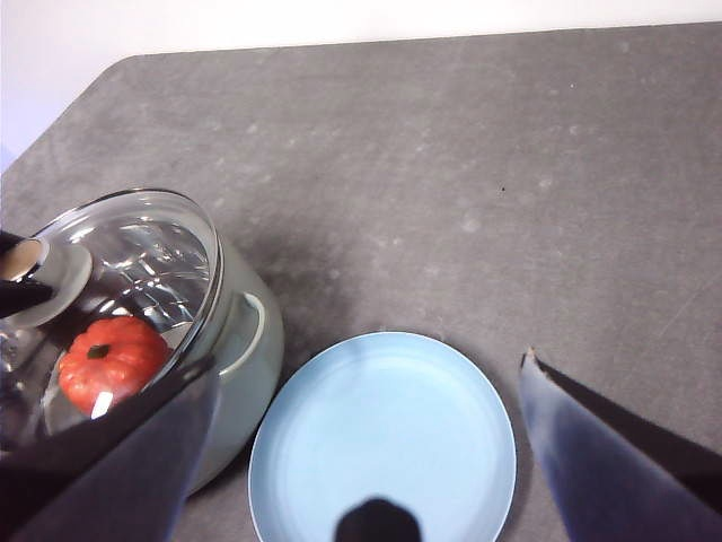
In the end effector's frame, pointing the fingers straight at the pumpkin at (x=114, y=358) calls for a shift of 0.191 m to the left and 0.129 m down.
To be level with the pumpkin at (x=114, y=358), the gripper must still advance 0.219 m.
